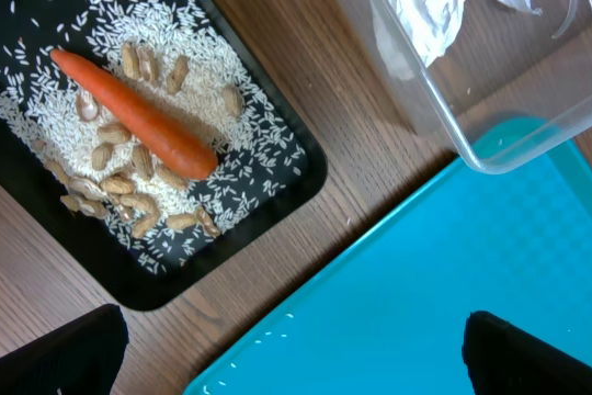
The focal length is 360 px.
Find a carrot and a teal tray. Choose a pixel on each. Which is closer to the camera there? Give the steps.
Carrot: at (167, 137), depth ≈ 24.6 cm
Teal tray: at (512, 245), depth ≈ 31.0 cm
Compare the depths: 24.6 < 31.0
Closer: carrot
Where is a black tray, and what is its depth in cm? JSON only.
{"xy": [143, 290], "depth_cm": 28.5}
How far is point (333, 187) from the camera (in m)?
0.291
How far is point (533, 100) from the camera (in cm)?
28.3
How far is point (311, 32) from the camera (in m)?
0.261
